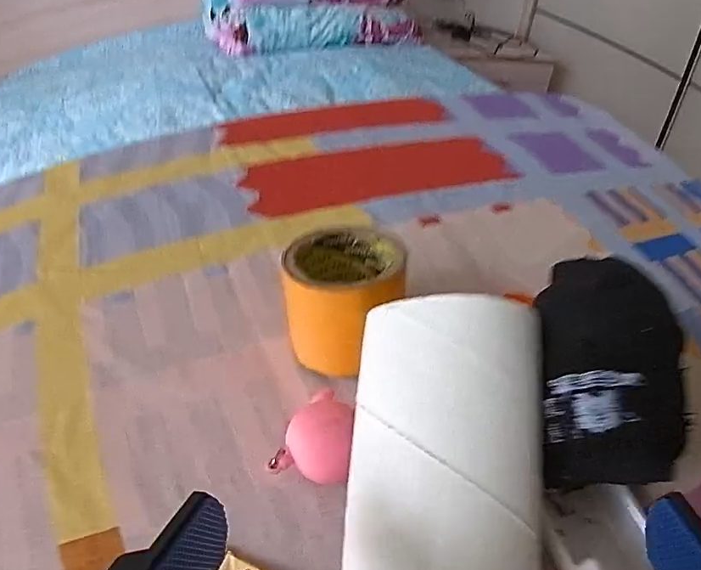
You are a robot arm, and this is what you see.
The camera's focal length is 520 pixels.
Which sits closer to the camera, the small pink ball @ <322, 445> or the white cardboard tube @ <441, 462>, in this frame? The white cardboard tube.
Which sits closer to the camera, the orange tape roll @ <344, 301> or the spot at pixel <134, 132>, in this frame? The orange tape roll @ <344, 301>.
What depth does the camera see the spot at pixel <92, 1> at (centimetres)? ~137.7 centimetres.
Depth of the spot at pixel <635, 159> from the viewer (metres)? ~0.389 metres.
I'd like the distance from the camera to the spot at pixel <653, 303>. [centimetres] ~16.3 centimetres.
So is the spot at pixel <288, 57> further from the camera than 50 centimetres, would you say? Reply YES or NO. YES.
